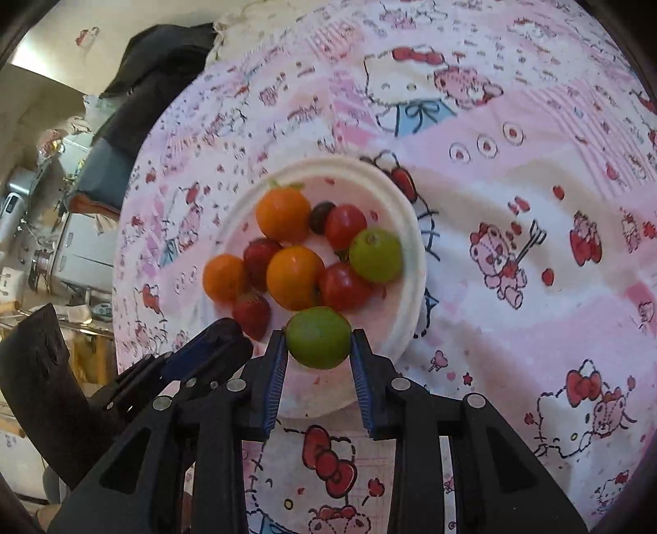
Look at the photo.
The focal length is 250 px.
The spot at (126, 239) vs the green lime at (318, 337): is the first one nearer the camera? Return a boolean.
false
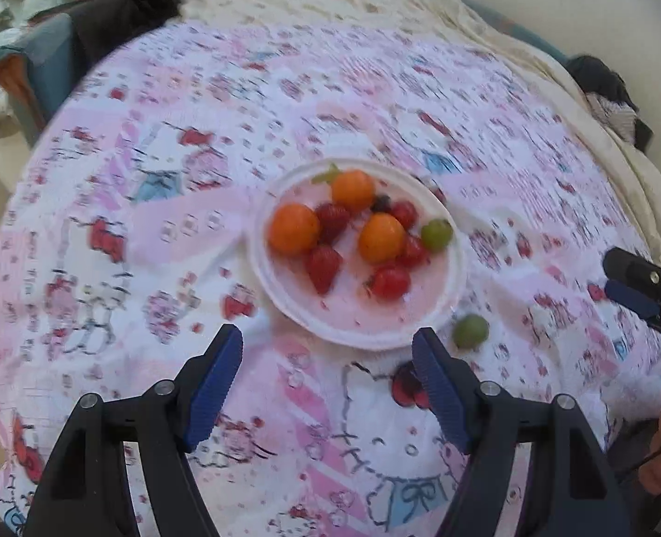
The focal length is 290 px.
The spot at (383, 390) vs the spot at (304, 490): is the first one nearer the camera? Return a boolean.
false
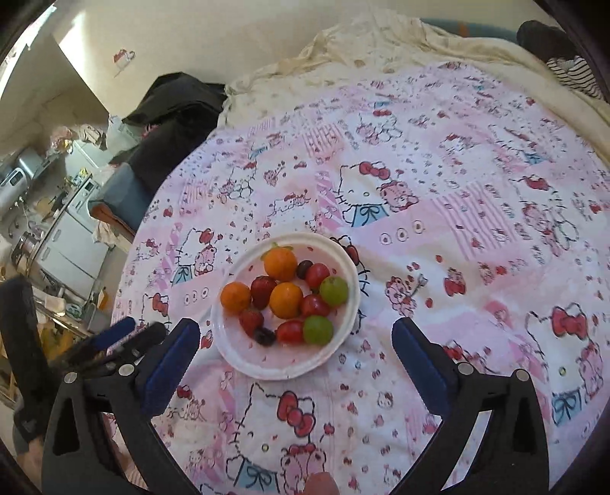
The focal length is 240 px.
The dark grape at (264, 336) vs the pink cartoon-cat sheet at (458, 236): is the first one nearer the camera? Return a boolean.
false
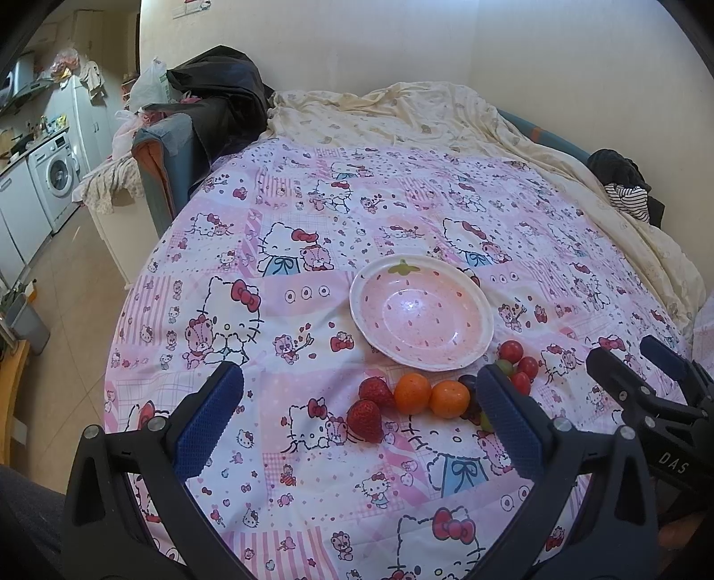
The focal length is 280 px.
The spot at (314, 121) vs the pink strawberry-patterned plate at (422, 353): is the first one nearer the camera? Return a boolean.
false
